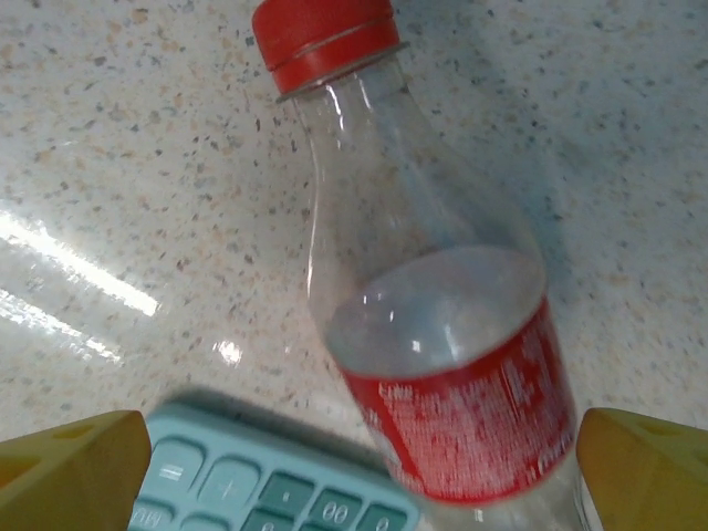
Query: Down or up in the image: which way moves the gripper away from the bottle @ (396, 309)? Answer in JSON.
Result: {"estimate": "down"}
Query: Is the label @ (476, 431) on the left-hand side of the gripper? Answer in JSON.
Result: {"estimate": false}
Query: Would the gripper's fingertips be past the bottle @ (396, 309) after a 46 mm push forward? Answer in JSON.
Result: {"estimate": true}
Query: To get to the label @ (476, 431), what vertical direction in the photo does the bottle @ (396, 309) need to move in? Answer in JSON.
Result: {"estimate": "down"}
